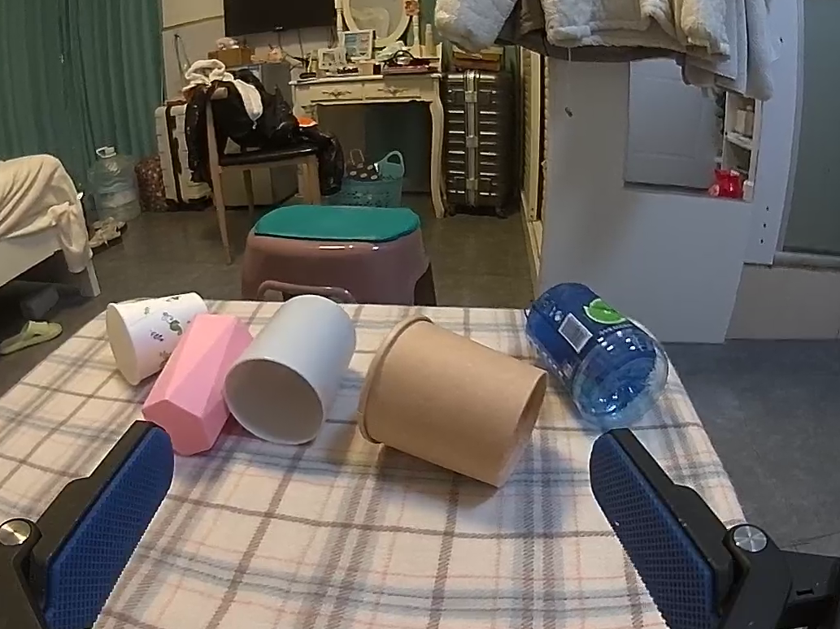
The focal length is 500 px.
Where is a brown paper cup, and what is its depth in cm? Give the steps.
Position in the image: (446, 398)
Opposite edges: (424, 459), (475, 343)
Size in the image = √((475 − 424)² + (459 − 343)²) = 127 px
Actual size ≈ 7.3 cm
Depth = focal length × actual size / size in the image = 500 × 7.3 / 127 = 28.7 cm
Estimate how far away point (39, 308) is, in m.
1.612
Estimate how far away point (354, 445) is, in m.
0.322
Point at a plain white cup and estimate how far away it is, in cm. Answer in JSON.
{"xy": [283, 383], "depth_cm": 30.5}
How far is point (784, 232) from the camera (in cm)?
113.3
